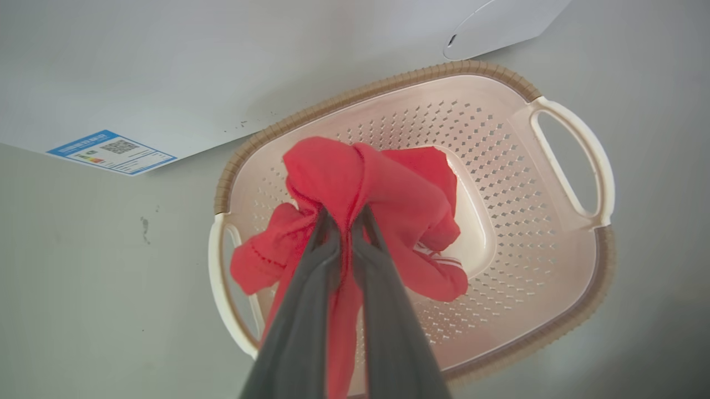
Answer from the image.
what is distance of the point at (467, 236) to the camera
No need to be exact. -> 36 centimeters
Need depth of the laundry basket at (388, 83) from the camera. No need to be exact. -> 24 centimeters
The point at (451, 356) or the point at (452, 151): which one is farther away from the camera? -> the point at (452, 151)
Which one's nearer, the point at (557, 366) or the point at (601, 61)? -> the point at (557, 366)
Along the viewing direction, how far away is the point at (476, 52)? No need to be exact. -> 35 centimeters
What's the distance from my viewpoint to the point at (142, 141)? No need to be exact. -> 31 centimeters
